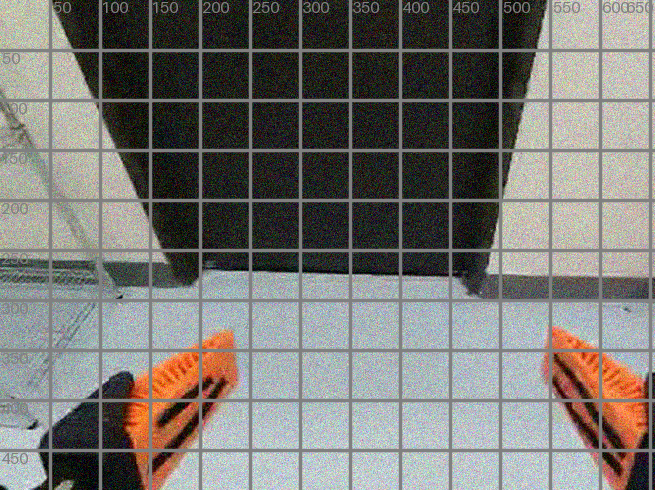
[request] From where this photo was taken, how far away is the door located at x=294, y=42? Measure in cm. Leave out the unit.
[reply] 100
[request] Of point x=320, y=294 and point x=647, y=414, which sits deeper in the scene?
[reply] point x=320, y=294
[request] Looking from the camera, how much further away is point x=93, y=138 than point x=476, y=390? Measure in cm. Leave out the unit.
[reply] 19
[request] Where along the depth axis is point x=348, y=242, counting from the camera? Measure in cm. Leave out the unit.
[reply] 137
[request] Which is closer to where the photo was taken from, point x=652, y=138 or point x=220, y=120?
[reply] point x=652, y=138
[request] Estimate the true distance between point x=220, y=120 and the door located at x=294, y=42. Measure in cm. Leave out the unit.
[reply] 31
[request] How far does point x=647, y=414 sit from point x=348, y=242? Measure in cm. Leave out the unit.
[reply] 126
